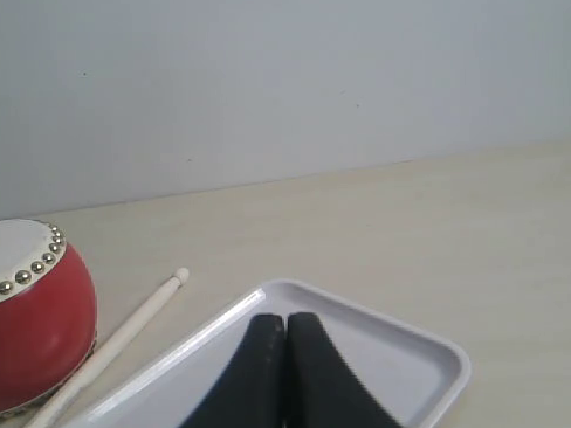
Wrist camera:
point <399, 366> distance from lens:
40.3 cm
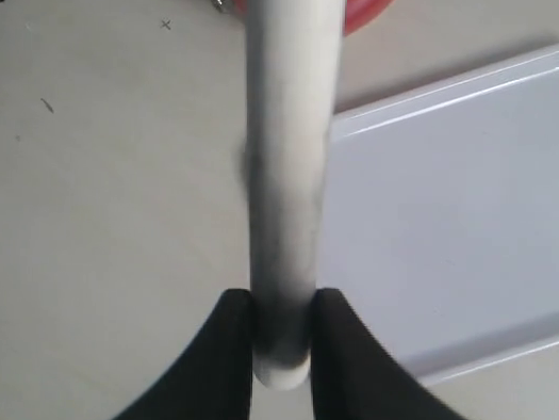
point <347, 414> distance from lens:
7.4 cm
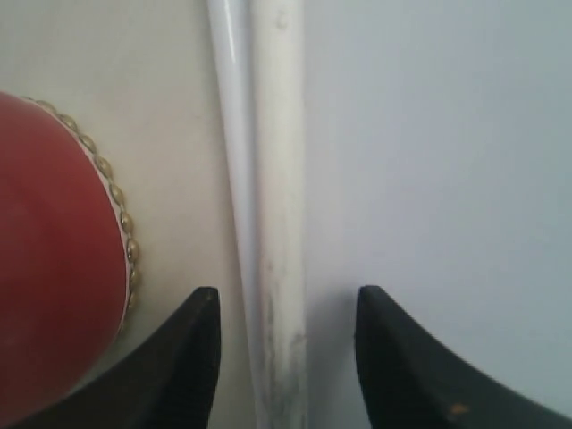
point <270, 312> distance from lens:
14.2 cm
